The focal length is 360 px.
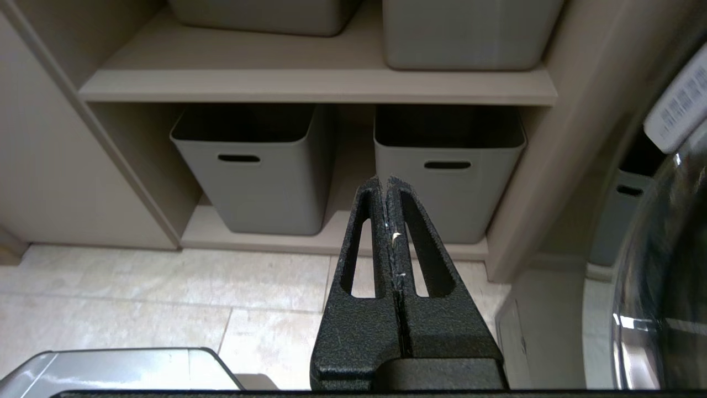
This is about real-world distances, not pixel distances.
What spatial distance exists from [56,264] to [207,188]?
1.553 feet

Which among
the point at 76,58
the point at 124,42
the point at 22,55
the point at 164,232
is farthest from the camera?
the point at 164,232

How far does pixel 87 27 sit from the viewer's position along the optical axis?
55.7 centimetres

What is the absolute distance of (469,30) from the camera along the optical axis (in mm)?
473

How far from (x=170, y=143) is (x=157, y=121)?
6.4 cm

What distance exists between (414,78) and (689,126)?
330mm

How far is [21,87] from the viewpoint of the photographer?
20.61 inches

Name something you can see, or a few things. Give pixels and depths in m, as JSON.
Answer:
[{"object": "floor tiles", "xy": [138, 293], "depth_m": 0.790}]

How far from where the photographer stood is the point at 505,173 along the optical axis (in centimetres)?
61.4

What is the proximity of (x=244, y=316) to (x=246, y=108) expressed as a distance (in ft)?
1.596

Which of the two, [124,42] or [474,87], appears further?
[124,42]

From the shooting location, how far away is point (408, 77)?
529 mm

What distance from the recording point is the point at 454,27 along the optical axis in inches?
18.59

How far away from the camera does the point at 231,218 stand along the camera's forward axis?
79.6 cm

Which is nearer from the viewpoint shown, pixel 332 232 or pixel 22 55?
pixel 22 55

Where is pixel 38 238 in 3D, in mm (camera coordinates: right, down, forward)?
(-767, 99, 851)

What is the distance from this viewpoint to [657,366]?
1.028ft

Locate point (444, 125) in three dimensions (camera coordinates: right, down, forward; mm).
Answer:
(210, -171, 848)
